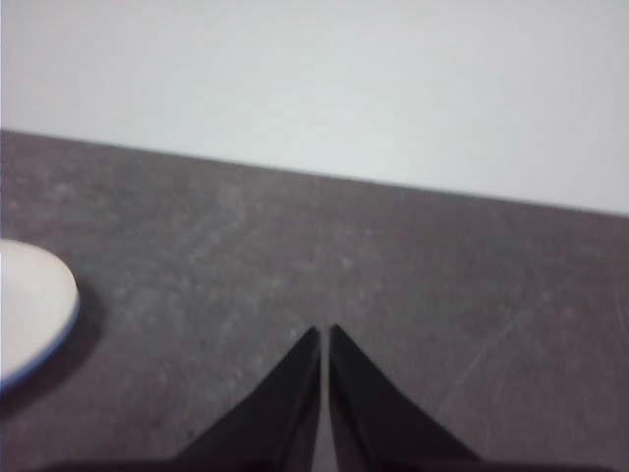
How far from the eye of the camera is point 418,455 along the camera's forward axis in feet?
0.220

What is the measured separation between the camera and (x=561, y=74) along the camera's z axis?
0.624m

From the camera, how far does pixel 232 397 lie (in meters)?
0.315

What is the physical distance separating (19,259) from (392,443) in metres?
0.419

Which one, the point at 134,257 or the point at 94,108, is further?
the point at 94,108

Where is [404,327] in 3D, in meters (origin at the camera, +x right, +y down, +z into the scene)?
(0.075, 0.085, 0.404)

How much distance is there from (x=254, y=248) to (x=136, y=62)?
0.411 meters

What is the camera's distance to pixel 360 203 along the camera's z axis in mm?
656

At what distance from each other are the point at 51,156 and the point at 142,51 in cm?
22.1

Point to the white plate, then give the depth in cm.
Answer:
(29, 301), 36.7 cm

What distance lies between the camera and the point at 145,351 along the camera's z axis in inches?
13.68

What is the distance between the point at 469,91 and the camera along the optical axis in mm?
652

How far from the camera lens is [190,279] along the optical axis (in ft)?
1.448

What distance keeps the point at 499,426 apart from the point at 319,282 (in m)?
0.210

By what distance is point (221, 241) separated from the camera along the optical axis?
518 millimetres

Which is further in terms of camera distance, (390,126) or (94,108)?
(94,108)

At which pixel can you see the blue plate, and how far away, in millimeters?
[54,346], 311 millimeters

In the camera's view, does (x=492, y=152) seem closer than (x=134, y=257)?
No

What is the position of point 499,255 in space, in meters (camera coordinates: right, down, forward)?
(0.219, 0.025, 0.549)
